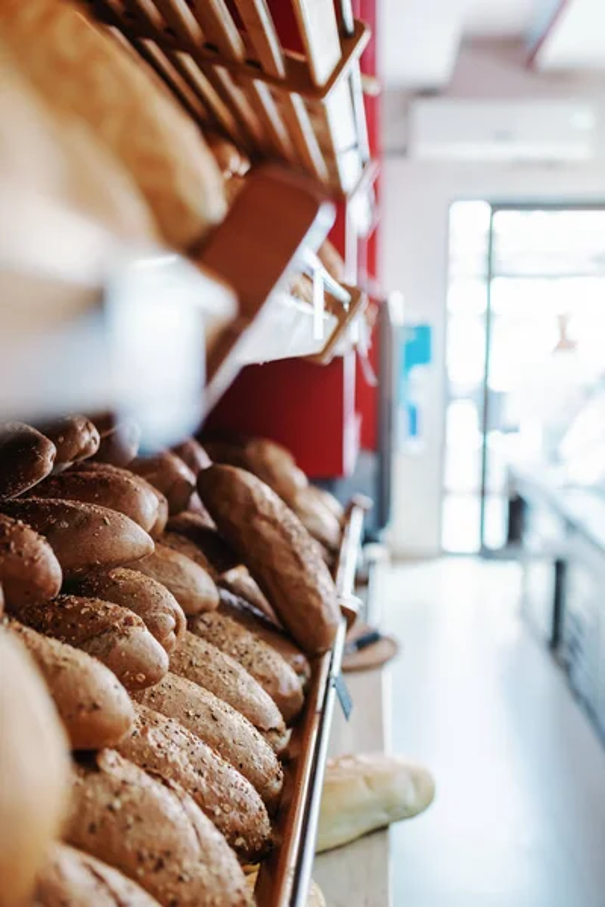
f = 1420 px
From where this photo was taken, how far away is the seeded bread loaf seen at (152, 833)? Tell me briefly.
Looks like 1196 mm.
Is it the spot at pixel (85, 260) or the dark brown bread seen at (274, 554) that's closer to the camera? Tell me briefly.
Looks like the spot at pixel (85, 260).
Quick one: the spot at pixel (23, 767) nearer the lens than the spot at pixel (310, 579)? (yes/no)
yes
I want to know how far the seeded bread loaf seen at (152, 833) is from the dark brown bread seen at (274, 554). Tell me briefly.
I'd say 757 mm.
